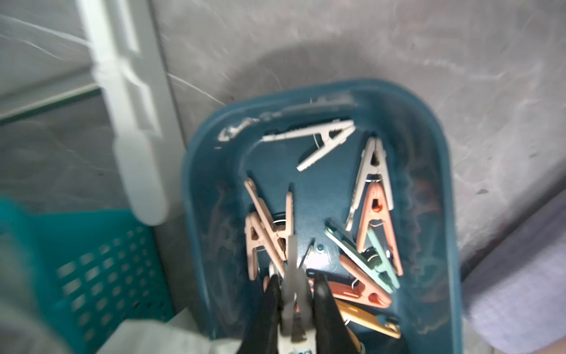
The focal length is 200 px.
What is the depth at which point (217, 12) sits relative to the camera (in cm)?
18.1

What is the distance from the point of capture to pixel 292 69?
0.178 meters

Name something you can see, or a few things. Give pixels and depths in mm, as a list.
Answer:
- blue tray [208,172]: 149 mm
- pale grey clothespin [294,294]: 78 mm

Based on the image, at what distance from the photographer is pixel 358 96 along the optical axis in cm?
12.6

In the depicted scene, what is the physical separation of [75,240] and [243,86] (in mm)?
162

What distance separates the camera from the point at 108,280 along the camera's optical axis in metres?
0.147

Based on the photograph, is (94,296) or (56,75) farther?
(56,75)

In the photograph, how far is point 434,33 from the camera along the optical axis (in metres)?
0.162

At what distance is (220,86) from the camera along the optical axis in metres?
0.187

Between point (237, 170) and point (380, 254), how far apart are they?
14.4 centimetres

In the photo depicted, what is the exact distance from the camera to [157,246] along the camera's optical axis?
0.212 metres

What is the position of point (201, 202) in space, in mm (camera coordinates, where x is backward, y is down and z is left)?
(-142, 20, 65)

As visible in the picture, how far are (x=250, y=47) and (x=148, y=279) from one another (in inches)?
8.78

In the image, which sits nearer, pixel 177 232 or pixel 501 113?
pixel 501 113

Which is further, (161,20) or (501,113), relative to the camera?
(161,20)

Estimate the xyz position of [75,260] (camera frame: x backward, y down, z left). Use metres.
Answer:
(-0.127, 0.053, 0.138)

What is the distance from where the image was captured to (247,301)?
0.183 m

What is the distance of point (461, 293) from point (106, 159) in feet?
1.170
